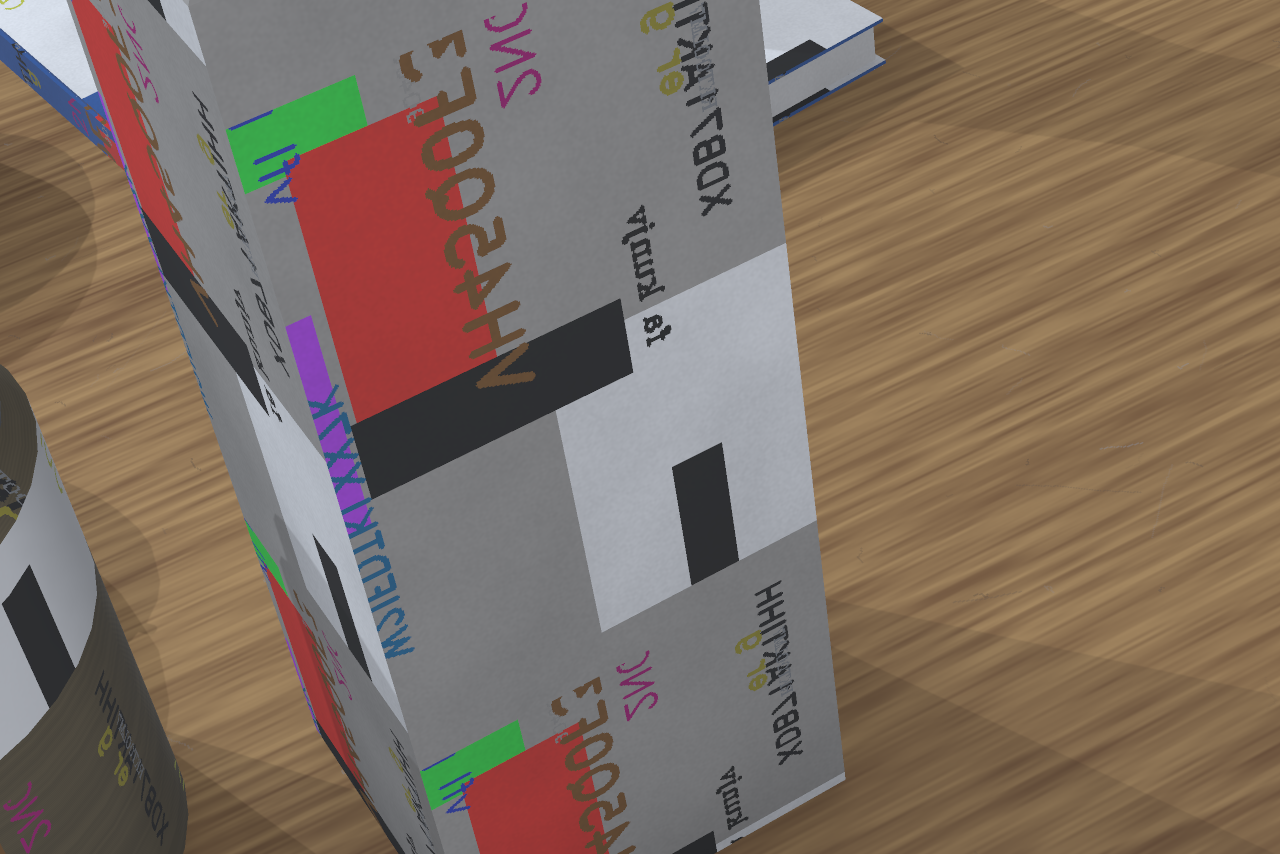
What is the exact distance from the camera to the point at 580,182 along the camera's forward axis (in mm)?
304

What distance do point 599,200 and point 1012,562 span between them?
6.57 inches

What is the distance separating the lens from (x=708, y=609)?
0.365m

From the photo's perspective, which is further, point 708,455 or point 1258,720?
point 1258,720

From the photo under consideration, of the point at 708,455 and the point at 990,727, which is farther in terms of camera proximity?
the point at 990,727

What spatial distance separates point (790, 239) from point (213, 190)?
249 millimetres

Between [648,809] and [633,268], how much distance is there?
0.109 meters

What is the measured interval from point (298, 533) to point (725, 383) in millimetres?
70

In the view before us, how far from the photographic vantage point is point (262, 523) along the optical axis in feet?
1.253

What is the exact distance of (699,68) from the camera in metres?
0.304

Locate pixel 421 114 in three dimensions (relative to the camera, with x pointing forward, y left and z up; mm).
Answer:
(285, 27, 38)

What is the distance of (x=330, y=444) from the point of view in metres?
0.307

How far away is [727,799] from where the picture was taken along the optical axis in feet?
1.297

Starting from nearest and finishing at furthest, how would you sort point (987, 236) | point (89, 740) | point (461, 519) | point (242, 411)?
point (461, 519) < point (242, 411) < point (89, 740) < point (987, 236)

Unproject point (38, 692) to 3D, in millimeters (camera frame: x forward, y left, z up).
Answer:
(358, 93, -41)

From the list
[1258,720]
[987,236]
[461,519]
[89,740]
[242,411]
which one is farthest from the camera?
[987,236]

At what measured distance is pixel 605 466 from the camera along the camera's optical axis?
0.336m

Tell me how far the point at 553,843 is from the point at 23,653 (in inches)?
3.53

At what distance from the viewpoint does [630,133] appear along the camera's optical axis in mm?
304

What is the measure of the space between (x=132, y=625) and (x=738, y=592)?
15.2 centimetres

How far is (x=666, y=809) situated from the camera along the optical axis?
0.388m

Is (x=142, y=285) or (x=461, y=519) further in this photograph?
(x=142, y=285)

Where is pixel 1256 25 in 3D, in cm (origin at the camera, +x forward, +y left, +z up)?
(56.6, -15.0, 9.8)
